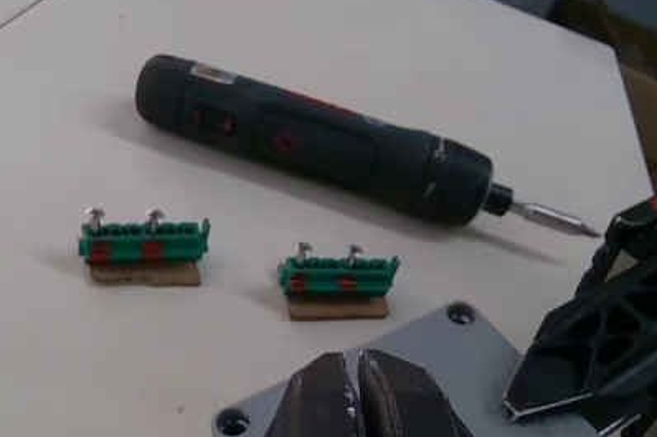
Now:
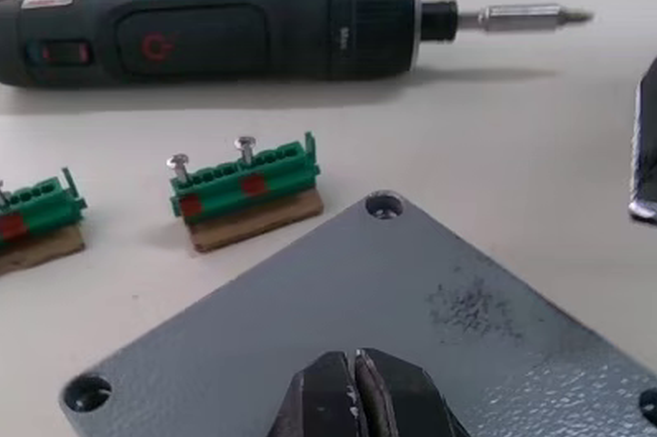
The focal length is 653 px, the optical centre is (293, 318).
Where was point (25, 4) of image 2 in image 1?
[193, 70]
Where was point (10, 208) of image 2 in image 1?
[157, 236]
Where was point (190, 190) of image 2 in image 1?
[302, 271]
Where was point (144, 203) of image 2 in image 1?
[248, 263]
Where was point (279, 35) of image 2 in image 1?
[383, 169]
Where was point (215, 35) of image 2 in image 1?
[335, 150]
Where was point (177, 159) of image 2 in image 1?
[302, 245]
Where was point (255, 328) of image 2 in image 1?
hidden
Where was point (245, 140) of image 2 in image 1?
[354, 249]
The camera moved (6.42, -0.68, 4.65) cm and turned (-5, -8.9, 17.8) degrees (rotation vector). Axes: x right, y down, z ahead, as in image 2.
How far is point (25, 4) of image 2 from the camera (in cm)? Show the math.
Same point in image 1: (193, 70)
Lens distortion: small
Corrected for the turn = (193, 70) rotated by (5, 8.9, -17.8) degrees = (211, 37)
Parallax in x = 211 − 25 = 186 px
Pixels from centre = 211 − 293 = -82 px
Depth = (focal length × move right − pixels from centre × move ahead) ÷ parallax = (653 × 6.42 − (-82) × 4.65) ÷ 186 = (4192.26 − (-381.3)) ÷ 186 = 4573.56 ÷ 186 = 24.6 cm
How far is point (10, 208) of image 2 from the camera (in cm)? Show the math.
Same point in image 1: (157, 236)
Lens distortion: small
Corrected for the turn = (157, 236) rotated by (5, 8.9, -17.8) degrees = (231, 210)
Parallax in x = 231 − 10 = 221 px
Pixels from centre = 231 − 293 = -62 px
Depth = (focal length × move right − pixels from centre × move ahead) ÷ parallax = (653 × 6.42 − (-62) × 4.65) ÷ 221 = (4192.26 − (-288.3)) ÷ 221 = 4480.56 ÷ 221 = 20.3 cm
